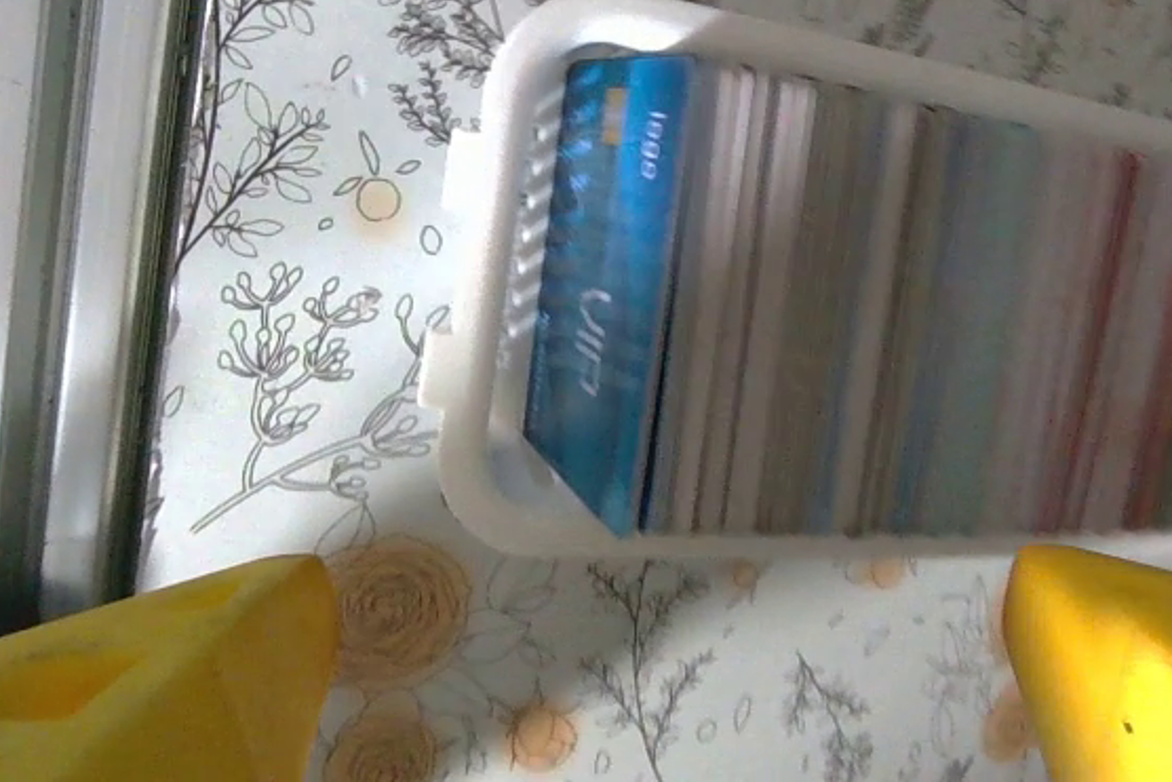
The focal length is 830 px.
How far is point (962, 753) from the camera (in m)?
0.265
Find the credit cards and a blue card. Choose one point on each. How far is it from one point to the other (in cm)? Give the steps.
Credit cards: at (930, 327), depth: about 15.7 cm
Blue card: at (603, 327), depth: about 15.7 cm
Gap in the image plane: about 6.2 cm
Depth gap = 15.7 - 15.7 = 0.0 cm
Distance = sqrt(gap in the image plane^2 + depth gap^2) = sqrt(6.2^2 + 0.0^2) = 6.2 cm
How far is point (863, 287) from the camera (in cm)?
15.0
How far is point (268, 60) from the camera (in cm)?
16.2
